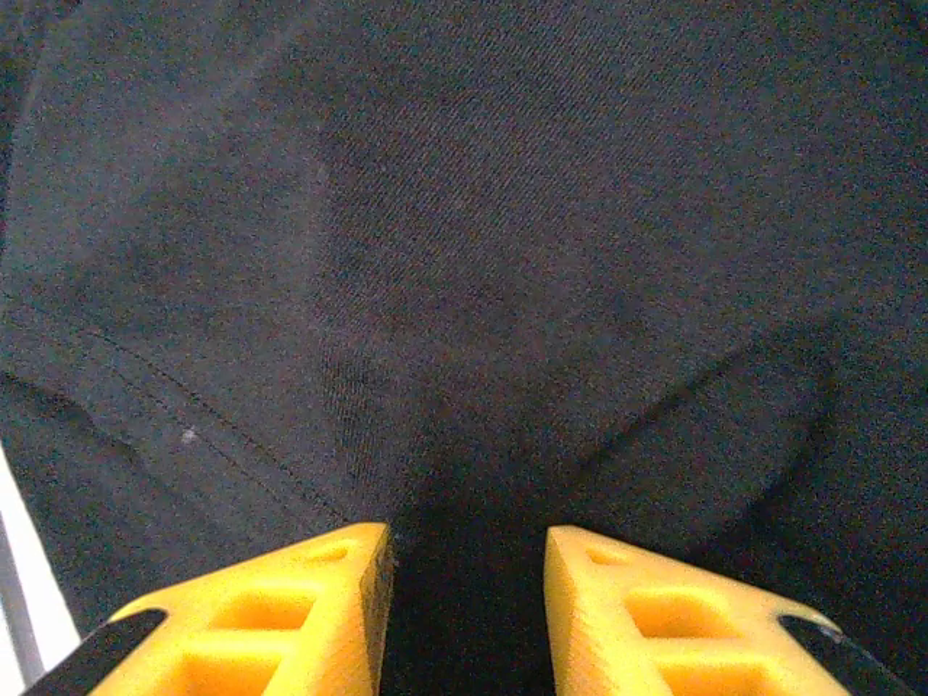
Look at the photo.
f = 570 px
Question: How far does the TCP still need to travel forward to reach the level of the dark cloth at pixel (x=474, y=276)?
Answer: Approximately 2.0 cm.

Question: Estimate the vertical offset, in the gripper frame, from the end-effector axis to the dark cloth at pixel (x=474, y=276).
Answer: 4.1 cm up.

